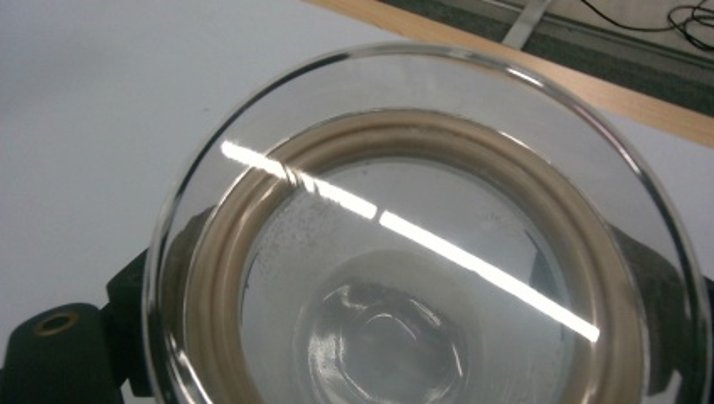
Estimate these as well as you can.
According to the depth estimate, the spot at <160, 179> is 20 cm from the camera.
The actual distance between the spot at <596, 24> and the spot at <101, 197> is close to 169 cm.
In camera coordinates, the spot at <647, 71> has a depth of 123 cm.
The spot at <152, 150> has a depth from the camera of 22 cm.
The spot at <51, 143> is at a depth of 22 cm.
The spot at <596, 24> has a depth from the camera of 136 cm.
